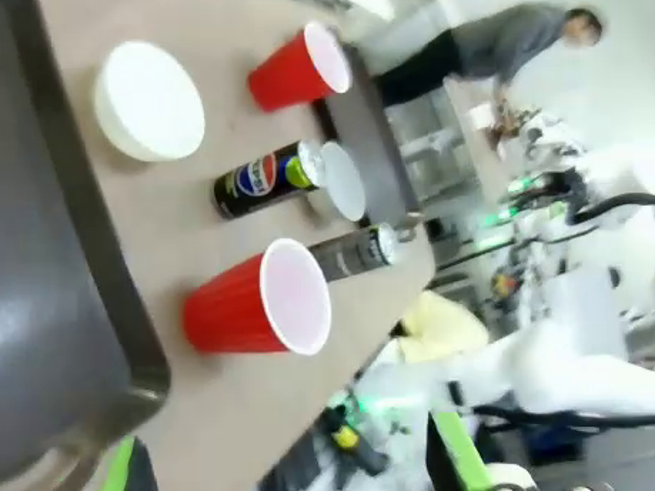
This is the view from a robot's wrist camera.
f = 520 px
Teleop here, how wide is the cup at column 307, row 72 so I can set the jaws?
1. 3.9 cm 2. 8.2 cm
2
